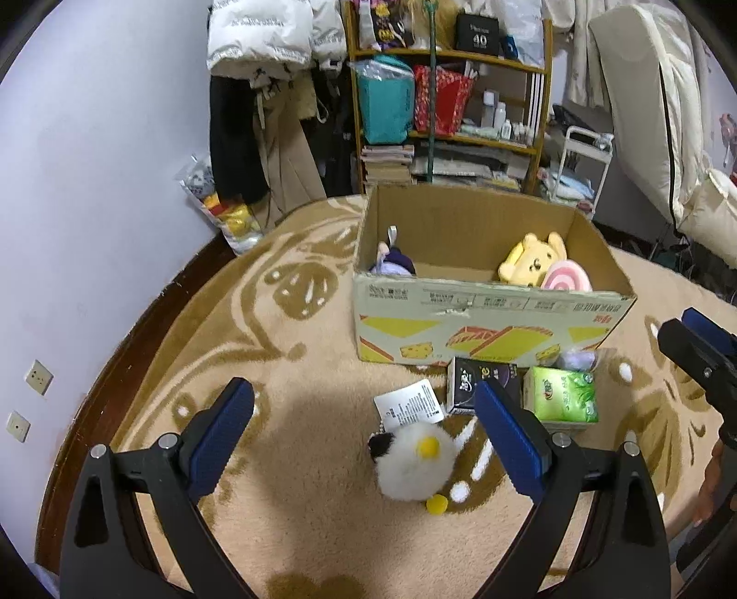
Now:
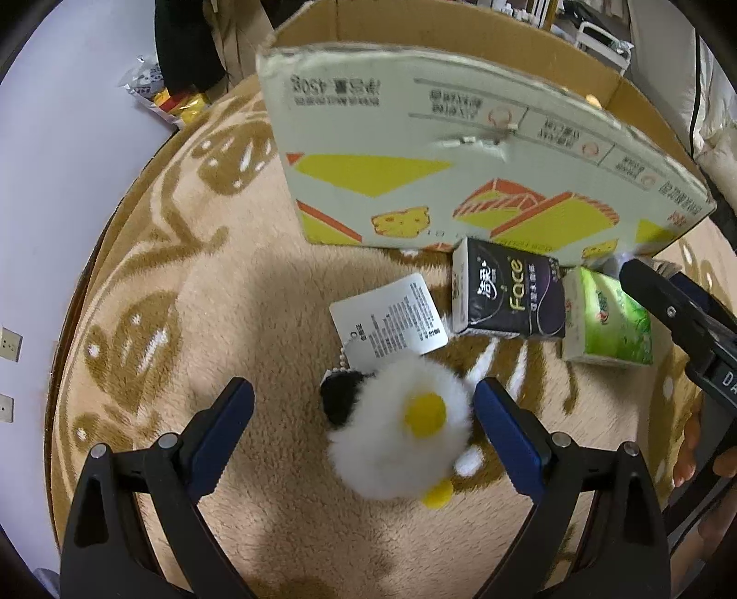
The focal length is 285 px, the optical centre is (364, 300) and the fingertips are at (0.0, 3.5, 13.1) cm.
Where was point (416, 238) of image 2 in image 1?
[425, 359]
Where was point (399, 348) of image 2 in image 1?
[414, 421]
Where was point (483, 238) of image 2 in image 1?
[465, 357]
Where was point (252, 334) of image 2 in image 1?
[324, 412]
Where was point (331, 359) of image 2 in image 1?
[374, 427]
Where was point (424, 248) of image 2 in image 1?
[430, 364]
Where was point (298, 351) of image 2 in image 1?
[354, 423]
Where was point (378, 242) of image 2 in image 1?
[403, 361]
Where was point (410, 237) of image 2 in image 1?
[422, 358]
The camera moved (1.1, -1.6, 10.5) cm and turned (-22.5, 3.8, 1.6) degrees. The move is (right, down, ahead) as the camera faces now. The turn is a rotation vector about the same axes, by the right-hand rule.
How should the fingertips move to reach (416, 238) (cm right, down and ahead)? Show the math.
Match in image 1: (425, 359)
Lens distortion: too large to triangulate
Depth by eye ≈ 14.4 cm
Right of the camera = (x - centre x) · depth / focal length = (416 - 364) · 14.4 / 285 = 2.6 cm
Down from the camera = (y - centre y) · depth / focal length = (238 - 300) · 14.4 / 285 = -3.1 cm
Offset = (right, down, depth) - fingertips = (2.6, -3.1, 14.4) - (0.0, 3.5, 13.1) = (2.6, -6.6, 1.3) cm
Between the fingers? no
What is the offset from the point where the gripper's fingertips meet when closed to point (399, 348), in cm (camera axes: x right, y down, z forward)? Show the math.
Match in image 1: (414, 421)
Lens distortion: too large to triangulate
Depth by eye ≈ 14.0 cm
Right of the camera = (x - centre x) · depth / focal length = (399 - 364) · 14.0 / 285 = 1.7 cm
Down from the camera = (y - centre y) · depth / focal length = (348 - 300) · 14.0 / 285 = 2.4 cm
Offset = (right, down, depth) - fingertips = (1.7, 2.4, 14.0) - (0.0, 3.5, 13.1) = (1.7, -1.1, 0.9) cm
Between the fingers? maybe
